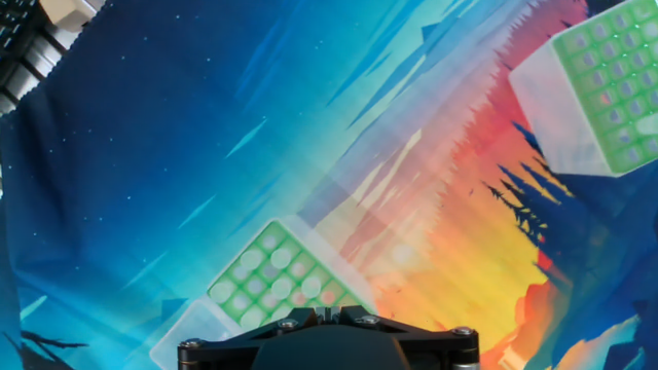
Input: Depth reading at the wide-holed holder located at (280, 280)? In cm, please.
Output: About 38.5 cm
Input: For the log: distance between the spot at (296, 305) and the wide-holed holder located at (280, 280)? In cm, please.
Output: About 2.6 cm
Input: At what distance from the camera does the spot at (129, 341) appear? In cm, please.
Output: About 53.1 cm
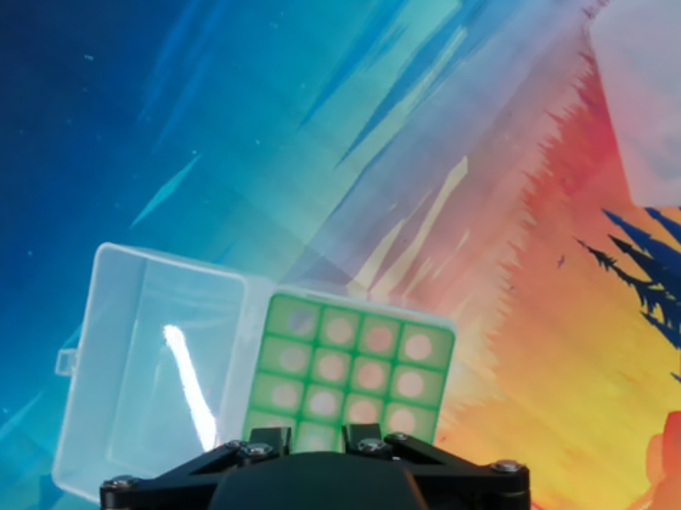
Input: Depth reading at the light-green plate located at (344, 363)? In cm, please.
Output: About 28.5 cm
Input: For the log: distance between the spot at (618, 198) and the light-green plate located at (344, 363)? In cm, please.
Output: About 23.2 cm
Input: At what distance from the camera does the spot at (343, 367) appear? In cm, please.
Output: About 28.5 cm
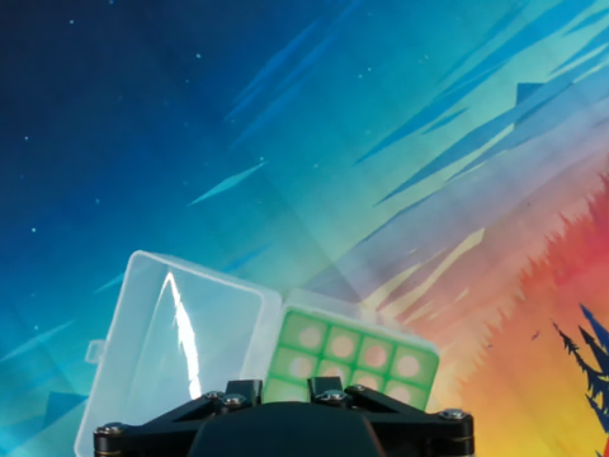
Input: Depth reading at the green plate located at (354, 359)? In cm, please.
Output: About 29.8 cm
Input: For the log: distance between the green plate located at (354, 359) and the spot at (470, 272)? In cm, please.
Output: About 17.3 cm
Input: At what distance from the camera does the spot at (287, 155) appear? In cm, please.
Output: About 43.1 cm
